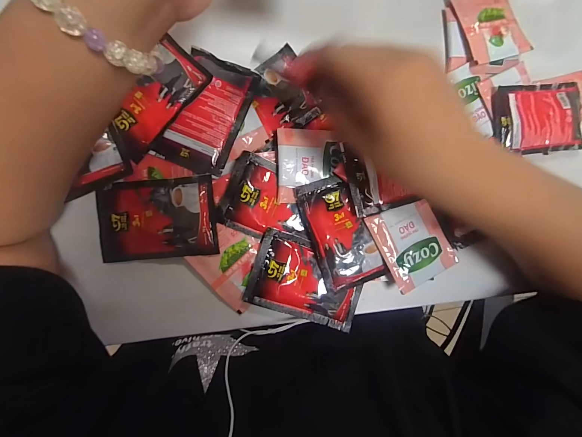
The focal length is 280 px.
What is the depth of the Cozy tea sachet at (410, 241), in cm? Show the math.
Opposite edges: (395, 208), (432, 279)
Actual span ~ 7.4 cm
Apparent span = sqrt((432 - 395)**2 + (279 - 208)**2) = 80 px
Distance from the camera = focal length * actual span / apparent span = 280 * 7.4 / 80 = 25.9 cm
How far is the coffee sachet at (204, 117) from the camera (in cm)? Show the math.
Opposite edges: (227, 61), (184, 167)
Actual span ~ 9.9 cm
Apparent span = sqrt((227 - 184)**2 + (167 - 61)**2) = 114 px
Distance from the camera = focal length * actual span / apparent span = 280 * 9.9 / 114 = 24.3 cm
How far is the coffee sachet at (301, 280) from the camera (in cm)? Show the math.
Opposite edges: (253, 262), (360, 294)
Actual span ~ 10.1 cm
Apparent span = sqrt((360 - 253)**2 + (294 - 262)**2) = 112 px
Distance from the camera = focal length * actual span / apparent span = 280 * 10.1 / 112 = 25.2 cm
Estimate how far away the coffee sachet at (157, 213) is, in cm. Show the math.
Opposite edges: (99, 223), (215, 214)
Actual span ~ 9.8 cm
Apparent span = sqrt((215 - 99)**2 + (223 - 214)**2) = 116 px
Distance from the camera = focal length * actual span / apparent span = 280 * 9.8 / 116 = 23.7 cm
